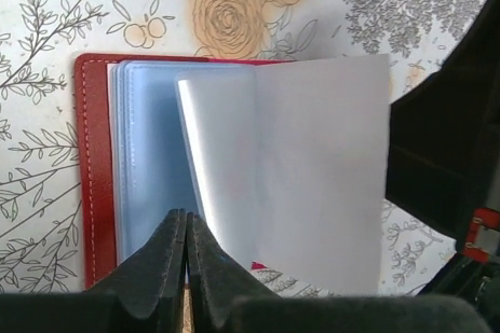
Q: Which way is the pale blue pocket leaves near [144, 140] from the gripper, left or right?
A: left
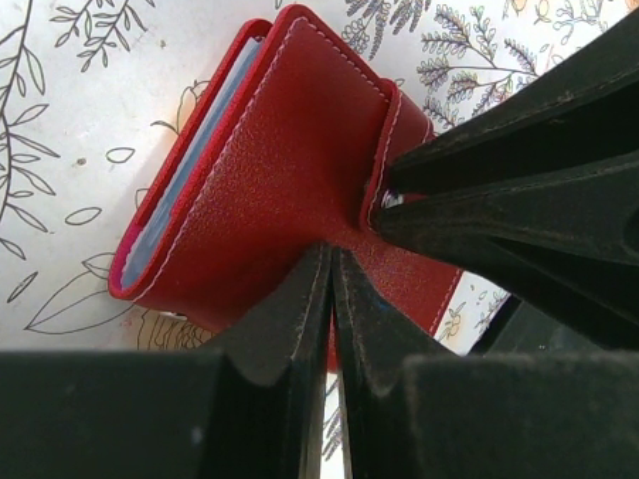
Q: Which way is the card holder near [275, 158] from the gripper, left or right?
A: left
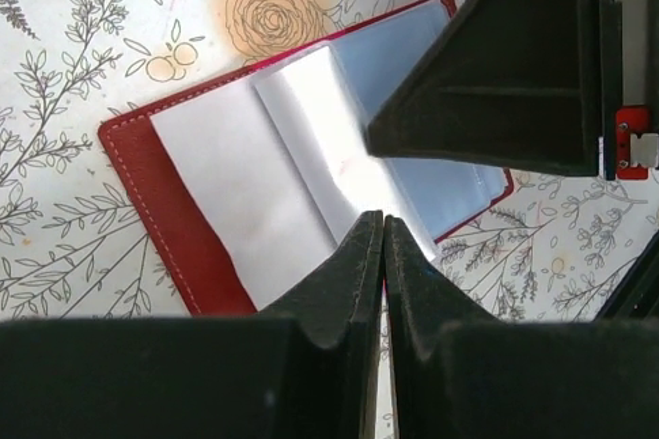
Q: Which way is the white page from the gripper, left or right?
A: left
